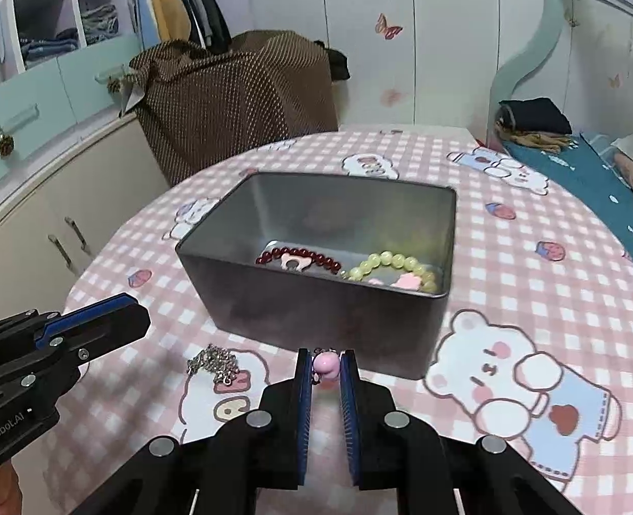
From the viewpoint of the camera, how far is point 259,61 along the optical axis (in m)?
0.691

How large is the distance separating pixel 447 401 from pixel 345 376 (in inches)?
3.17

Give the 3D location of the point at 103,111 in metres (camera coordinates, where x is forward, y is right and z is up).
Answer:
(0.763, -0.679, 0.480)

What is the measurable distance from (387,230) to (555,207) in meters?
0.214

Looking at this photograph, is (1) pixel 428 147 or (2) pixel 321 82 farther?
(2) pixel 321 82

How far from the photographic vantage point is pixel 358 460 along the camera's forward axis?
6.6cm

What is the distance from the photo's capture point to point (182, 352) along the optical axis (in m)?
0.191

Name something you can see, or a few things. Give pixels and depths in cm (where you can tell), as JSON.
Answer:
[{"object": "open grey metal tin", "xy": [322, 301], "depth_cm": 13.9}, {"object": "pale yellow-green bead bracelet", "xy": [397, 263]}, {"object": "small pink charm", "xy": [325, 363], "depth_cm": 13.0}, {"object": "dark red bead bracelet", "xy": [297, 260]}, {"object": "brown dotted cover", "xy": [241, 101], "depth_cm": 74.2}, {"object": "round counter", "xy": [552, 306], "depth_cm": 17.6}]

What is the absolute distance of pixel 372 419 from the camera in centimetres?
7.9

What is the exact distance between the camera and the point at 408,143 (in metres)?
0.403

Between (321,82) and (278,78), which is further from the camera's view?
(321,82)

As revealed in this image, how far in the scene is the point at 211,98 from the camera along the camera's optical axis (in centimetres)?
76.5

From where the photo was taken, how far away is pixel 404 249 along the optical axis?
0.215m

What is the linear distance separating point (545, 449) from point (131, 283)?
33.3 cm

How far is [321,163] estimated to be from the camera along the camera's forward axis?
382mm

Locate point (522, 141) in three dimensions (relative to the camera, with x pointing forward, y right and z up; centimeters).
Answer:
(103.4, 83.9, 49.4)

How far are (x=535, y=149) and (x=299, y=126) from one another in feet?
3.145

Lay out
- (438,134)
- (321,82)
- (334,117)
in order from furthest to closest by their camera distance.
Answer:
(438,134) → (334,117) → (321,82)
